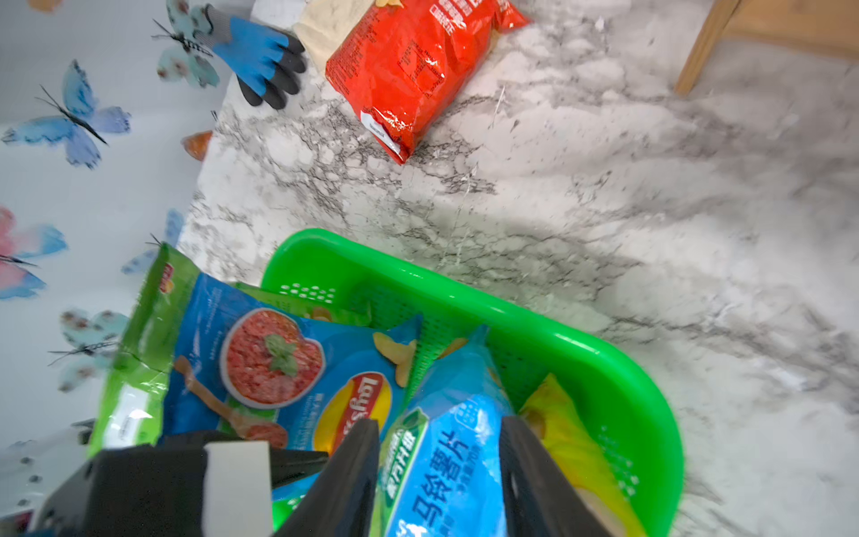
Prompt: Determine the lateral and vertical displacement of the end effector required to align it with the glossy blue snack bag seen at (440, 495) in the gripper's own frame. [centimetres] No need to be exact.
Response: Right 0 centimetres, down 5 centimetres.

Prompt: how far sideways is the green basket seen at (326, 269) from the tool tip
[centimetres] No need to be exact.
Response: Left 12 centimetres.

Prompt: The gripper tips — how far from the yellow bag seen at (550, 415) in centimetres? No need to be exact.
Response: 18 centimetres.

Prompt: how much further forward from the jaw tips to the green basket
[centimetres] No need to be exact.
Response: 24 centimetres.

